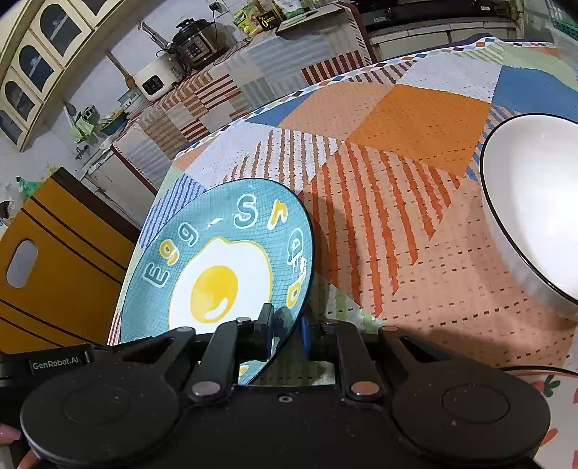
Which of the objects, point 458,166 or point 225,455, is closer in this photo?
point 225,455

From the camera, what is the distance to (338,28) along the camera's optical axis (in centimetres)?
74.5

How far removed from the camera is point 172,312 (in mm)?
229

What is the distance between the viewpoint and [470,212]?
0.15 m

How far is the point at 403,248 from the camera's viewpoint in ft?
0.54

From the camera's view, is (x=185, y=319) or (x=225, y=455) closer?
(x=225, y=455)

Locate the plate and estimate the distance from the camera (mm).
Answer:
(224, 263), 228 mm

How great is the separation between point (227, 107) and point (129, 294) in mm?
1078

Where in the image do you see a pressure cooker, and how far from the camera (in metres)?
(195, 43), 0.955 metres

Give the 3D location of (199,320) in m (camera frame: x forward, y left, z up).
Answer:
(0.208, 0.070, -0.057)

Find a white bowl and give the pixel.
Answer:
(535, 202)

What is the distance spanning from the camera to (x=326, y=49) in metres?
0.83

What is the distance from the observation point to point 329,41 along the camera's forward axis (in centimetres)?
79.6

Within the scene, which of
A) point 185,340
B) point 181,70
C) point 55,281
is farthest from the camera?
point 181,70

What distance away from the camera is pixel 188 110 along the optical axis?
1.07 meters

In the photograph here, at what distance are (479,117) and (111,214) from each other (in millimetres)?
615

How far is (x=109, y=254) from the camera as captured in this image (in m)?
0.46

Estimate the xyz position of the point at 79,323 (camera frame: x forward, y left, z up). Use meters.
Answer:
(0.385, 0.388, -0.138)

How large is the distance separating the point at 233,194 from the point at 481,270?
209mm

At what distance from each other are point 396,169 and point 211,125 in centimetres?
115.6
